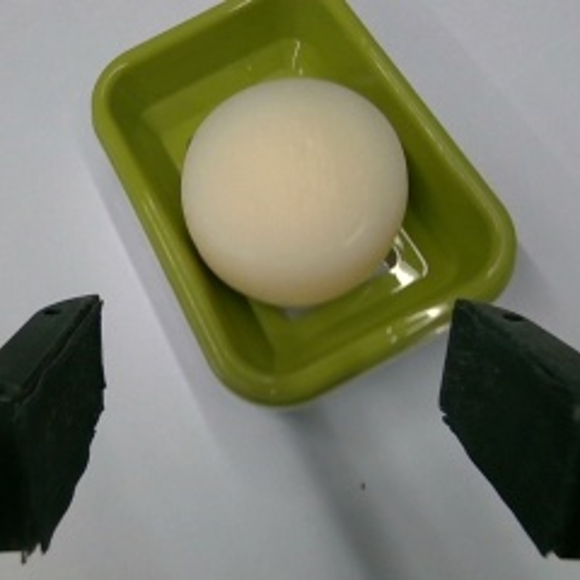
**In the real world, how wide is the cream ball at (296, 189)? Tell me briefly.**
6.5 cm or so.

